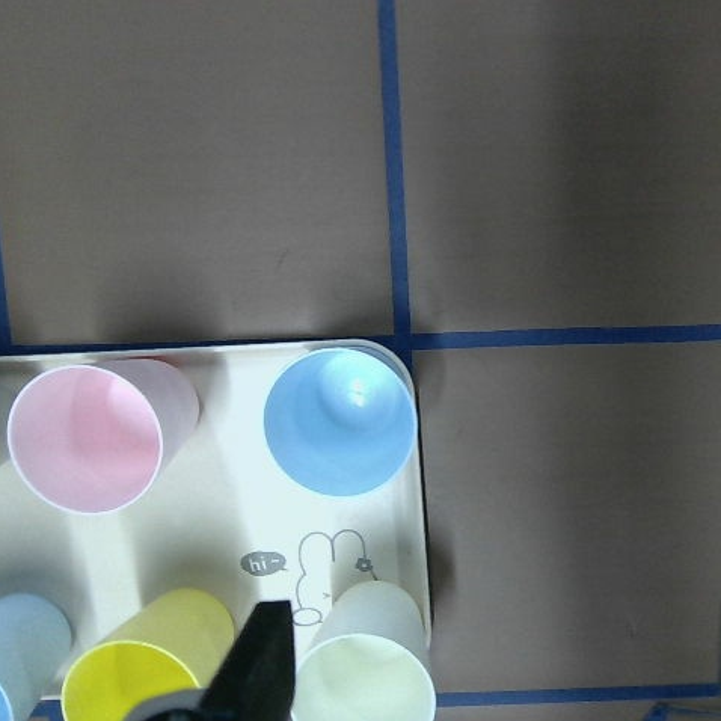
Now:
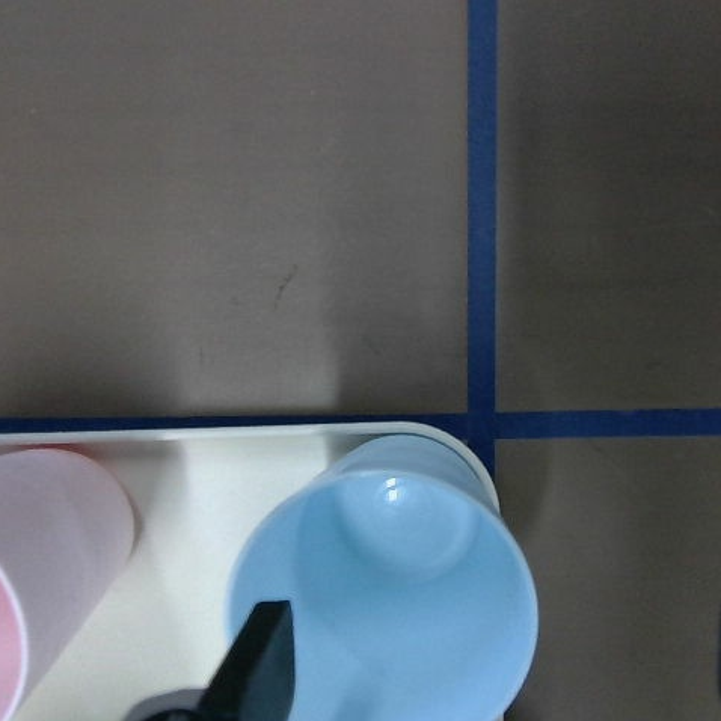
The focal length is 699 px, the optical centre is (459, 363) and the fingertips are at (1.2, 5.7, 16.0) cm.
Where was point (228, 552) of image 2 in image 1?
[253, 421]
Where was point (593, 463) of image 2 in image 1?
[471, 363]
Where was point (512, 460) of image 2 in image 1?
[422, 362]
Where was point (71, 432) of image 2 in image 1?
[160, 348]
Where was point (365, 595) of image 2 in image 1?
[335, 437]
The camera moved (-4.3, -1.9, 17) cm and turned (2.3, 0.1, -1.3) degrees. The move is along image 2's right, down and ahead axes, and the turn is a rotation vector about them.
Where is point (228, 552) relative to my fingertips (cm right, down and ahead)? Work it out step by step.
Match in image 1: (253, 421)
Lens distortion: small
Corrected for the turn = (253, 421) rotated by (-2.3, -0.1, 1.3) degrees = (249, 445)
Parallax in y = 445 − 552 = -107 px
Pixels from centre = 445 − 363 = 82 px
Depth = (focal length × move down − pixels from centre × move ahead) / parallax = (699 × (-1.9) − 82 × 17) / (-107) = (-1328.1 − 1394) / (-107) = -2722.1 / (-107) = 25.4 cm
Right of the camera = (x − centre x) × depth / focal length = (228 − 459) × 25.4 / 699 = -8.4 cm
Down from the camera = (y − centre y) × depth / focal length = (552 − 363) × 25.4 / 699 = 6.9 cm
From the fingertips = (right, down, depth) − fingertips = (-8.4, 6.9, 25.4) − (1.2, 5.7, 16.0) = (-9.6, 1.2, 9.4) cm
Between the fingers? no
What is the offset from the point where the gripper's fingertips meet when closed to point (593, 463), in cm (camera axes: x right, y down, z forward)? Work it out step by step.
Match in image 1: (471, 363)
Lens distortion: small
Corrected for the turn = (471, 363) rotated by (-2.3, -0.1, 1.3) degrees = (469, 391)
Parallax in x = 469 − 593 = -124 px
Pixels from centre = 469 − 459 = 10 px
Depth = (focal length × move right − pixels from centre × move ahead) / parallax = (699 × (-4.3) − 10 × 17) / (-124) = (-3005.7 − 170) / (-124) = -3175.7 / (-124) = 25.6 cm
Right of the camera = (x − centre x) × depth / focal length = (593 − 459) × 25.6 / 699 = 4.9 cm
Down from the camera = (y − centre y) × depth / focal length = (463 − 363) × 25.6 / 699 = 3.7 cm
From the fingertips = (right, down, depth) − fingertips = (4.9, 3.7, 25.6) − (1.2, 5.7, 16.0) = (3.7, -2.0, 9.6) cm
Between the fingers? no
